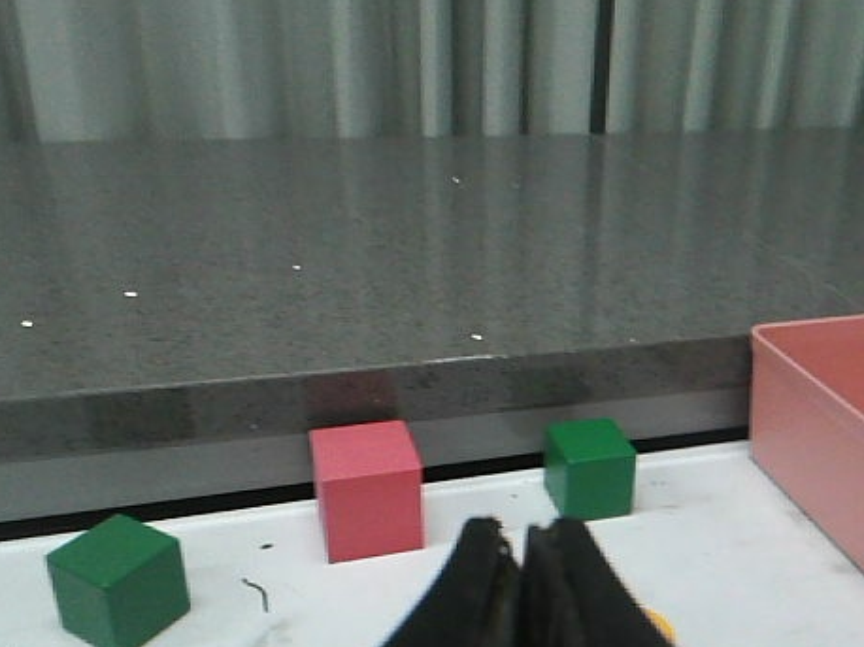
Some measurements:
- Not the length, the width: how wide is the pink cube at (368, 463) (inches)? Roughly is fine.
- It measures about 2in.
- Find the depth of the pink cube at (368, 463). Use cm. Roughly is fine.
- It's about 56cm away.
